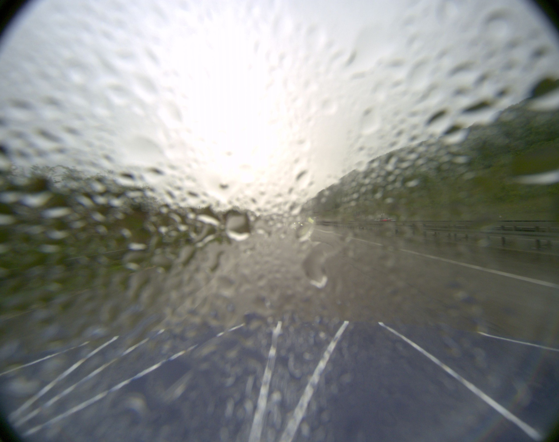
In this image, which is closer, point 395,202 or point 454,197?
point 454,197

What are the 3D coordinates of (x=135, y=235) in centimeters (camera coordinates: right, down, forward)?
(-981, 82, 1324)

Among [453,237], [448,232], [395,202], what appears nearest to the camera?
[448,232]

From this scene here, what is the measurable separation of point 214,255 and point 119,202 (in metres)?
12.2

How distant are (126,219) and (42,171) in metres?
4.91

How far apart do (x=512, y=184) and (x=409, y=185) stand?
124ft

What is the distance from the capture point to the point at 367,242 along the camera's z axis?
44.8ft

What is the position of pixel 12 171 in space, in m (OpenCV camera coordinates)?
(-13.40, -2.58, 9.79)

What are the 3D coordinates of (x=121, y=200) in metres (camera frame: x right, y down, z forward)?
(-13.11, -1.89, 16.18)

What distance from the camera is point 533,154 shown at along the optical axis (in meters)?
45.0

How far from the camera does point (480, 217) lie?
3277 cm

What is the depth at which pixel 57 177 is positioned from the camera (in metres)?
13.3

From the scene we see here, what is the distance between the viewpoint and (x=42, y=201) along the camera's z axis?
10.9 m

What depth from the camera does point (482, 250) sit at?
8.99 metres

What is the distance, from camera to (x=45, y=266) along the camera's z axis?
710 centimetres

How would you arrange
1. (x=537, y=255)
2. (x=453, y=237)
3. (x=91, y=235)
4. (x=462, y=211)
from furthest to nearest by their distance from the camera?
(x=462, y=211) > (x=453, y=237) > (x=91, y=235) > (x=537, y=255)

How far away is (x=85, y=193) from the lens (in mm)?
13328

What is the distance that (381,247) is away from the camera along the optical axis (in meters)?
11.2

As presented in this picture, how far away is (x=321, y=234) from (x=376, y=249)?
36.2ft

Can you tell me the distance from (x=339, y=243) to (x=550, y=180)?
42.5m

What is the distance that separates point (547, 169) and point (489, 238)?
4798cm

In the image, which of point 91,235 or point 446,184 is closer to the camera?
point 91,235

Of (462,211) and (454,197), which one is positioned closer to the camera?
(462,211)
